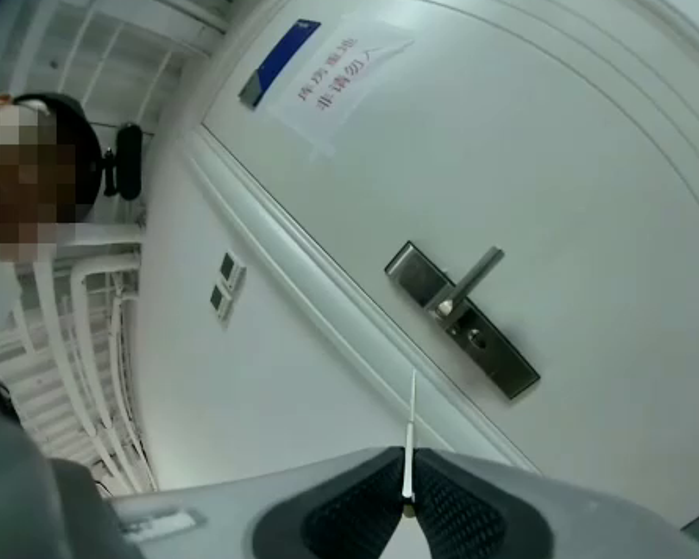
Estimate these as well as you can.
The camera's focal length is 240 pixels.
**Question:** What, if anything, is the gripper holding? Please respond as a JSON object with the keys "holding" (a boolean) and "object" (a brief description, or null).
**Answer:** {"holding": true, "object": "thin, pale, pointed object"}

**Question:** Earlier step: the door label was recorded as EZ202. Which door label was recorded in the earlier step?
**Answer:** The recorded door label was EZ202.

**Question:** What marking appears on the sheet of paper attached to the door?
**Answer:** The sheet bears Chinese characters printed in red.

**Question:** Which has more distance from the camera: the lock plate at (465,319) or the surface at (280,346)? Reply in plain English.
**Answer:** Looking at the surface at (280,346) and the lock plate at (465,319), the one further back is the surface at (280,346).

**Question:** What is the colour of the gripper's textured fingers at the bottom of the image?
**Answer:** Black

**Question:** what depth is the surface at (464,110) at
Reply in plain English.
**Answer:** From the lens, the surface at (464,110) is about 33.9 centimetres away.

